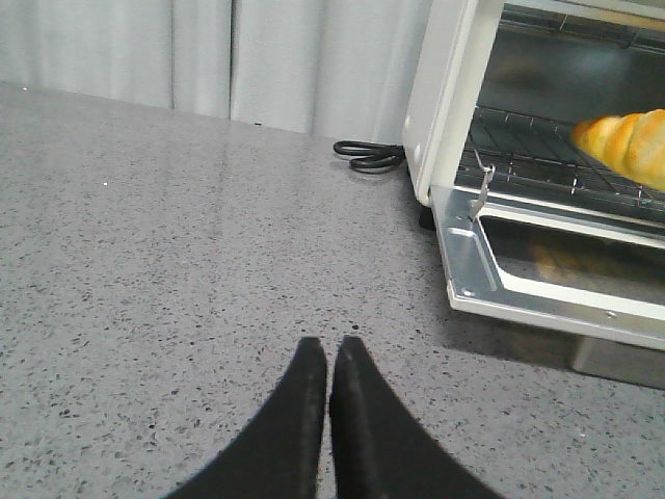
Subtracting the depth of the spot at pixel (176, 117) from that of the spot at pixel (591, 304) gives -0.34 meters.
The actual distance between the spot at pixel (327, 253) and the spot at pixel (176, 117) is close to 0.35 meters.
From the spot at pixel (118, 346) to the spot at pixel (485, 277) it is 0.19 meters.
